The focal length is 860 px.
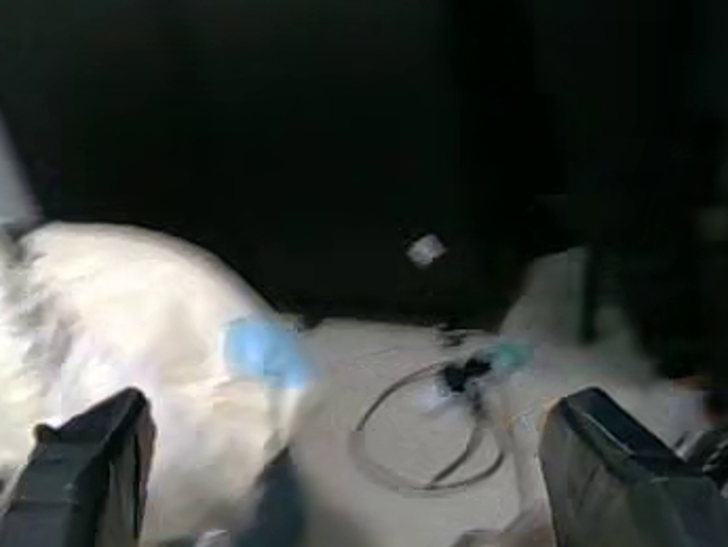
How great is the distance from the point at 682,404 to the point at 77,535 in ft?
4.081

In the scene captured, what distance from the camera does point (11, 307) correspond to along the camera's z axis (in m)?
0.651

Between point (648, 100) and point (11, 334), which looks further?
point (648, 100)

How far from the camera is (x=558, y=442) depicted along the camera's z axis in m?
0.105

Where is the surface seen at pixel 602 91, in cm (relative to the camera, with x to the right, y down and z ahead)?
(25.2, -19.3, 97.3)

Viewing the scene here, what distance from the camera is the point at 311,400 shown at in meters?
0.864

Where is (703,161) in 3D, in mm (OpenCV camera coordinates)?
(376, -123, 1024)

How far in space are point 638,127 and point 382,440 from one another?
60.2 cm

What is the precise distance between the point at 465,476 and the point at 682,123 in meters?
0.552

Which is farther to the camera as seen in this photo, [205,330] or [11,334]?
[205,330]

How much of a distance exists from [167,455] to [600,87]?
1.981 ft

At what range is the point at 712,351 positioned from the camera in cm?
111.5

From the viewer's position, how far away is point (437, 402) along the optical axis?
54.57 inches

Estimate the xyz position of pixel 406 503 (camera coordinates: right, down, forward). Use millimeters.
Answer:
(57, 323, 1212)

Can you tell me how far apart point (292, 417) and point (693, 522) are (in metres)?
0.771

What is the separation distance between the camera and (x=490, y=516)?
116.8cm

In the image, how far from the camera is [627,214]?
107.0 centimetres

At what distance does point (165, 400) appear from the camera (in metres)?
0.736

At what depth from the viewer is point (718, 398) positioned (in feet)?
3.753

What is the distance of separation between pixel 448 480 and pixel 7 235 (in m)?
0.746
